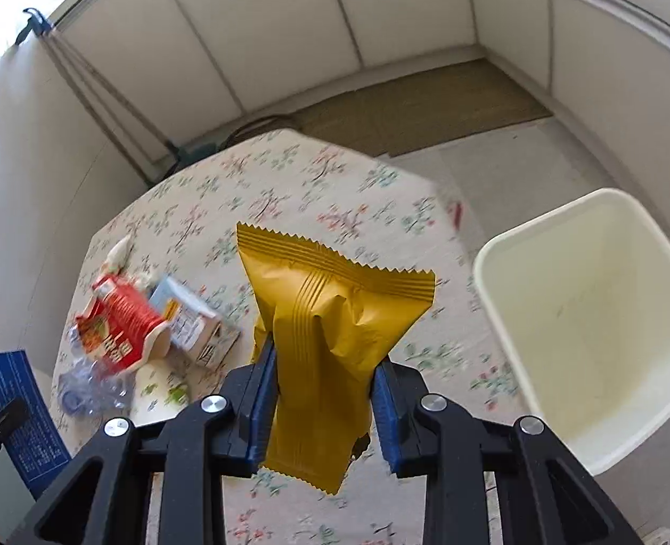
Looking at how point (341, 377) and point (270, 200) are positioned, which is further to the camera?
point (270, 200)

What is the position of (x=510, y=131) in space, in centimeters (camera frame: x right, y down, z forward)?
(44.1, -34.5, 68.0)

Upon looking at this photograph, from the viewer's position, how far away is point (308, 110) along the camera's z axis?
3.218 feet

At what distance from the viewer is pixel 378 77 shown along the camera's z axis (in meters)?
0.92

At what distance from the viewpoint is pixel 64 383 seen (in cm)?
27.3

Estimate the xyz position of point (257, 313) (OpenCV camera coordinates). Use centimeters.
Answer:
(-7.6, 4.0, 31.4)

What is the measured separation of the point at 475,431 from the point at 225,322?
0.26 metres

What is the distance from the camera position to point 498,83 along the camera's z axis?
78.6cm

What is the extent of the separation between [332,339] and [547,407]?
369mm

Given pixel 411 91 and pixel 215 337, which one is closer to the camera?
pixel 215 337

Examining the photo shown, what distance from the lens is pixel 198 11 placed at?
62.2cm

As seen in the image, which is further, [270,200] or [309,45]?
[309,45]

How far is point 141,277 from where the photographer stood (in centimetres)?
36.6

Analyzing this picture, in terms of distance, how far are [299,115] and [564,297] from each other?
36.61 inches

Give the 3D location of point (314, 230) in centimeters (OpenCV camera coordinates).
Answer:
(-2.2, -4.4, 34.7)

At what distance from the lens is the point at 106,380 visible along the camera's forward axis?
0.898 feet

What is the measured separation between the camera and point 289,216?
0.37 meters

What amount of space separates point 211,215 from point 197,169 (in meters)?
0.13

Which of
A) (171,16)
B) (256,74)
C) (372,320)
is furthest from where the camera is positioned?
(256,74)

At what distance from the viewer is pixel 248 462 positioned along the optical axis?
65 millimetres

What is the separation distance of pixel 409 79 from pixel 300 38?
37.5 cm

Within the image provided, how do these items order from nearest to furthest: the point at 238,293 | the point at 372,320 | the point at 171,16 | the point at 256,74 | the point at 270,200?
the point at 372,320, the point at 238,293, the point at 270,200, the point at 171,16, the point at 256,74

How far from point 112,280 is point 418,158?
0.67 m
